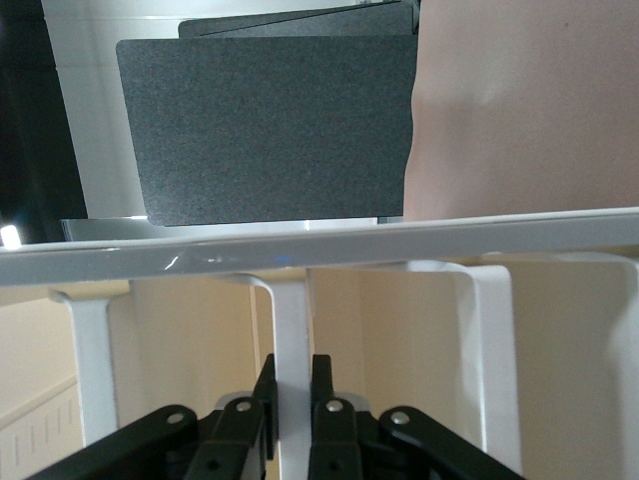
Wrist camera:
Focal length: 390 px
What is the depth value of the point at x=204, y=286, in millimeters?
213 millimeters

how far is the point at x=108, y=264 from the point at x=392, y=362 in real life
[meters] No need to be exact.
0.20 meters

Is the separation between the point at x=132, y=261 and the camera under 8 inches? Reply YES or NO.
YES

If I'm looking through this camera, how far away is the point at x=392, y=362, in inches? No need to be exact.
10 inches

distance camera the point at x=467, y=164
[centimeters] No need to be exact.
36 centimeters

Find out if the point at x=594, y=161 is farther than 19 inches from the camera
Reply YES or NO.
NO

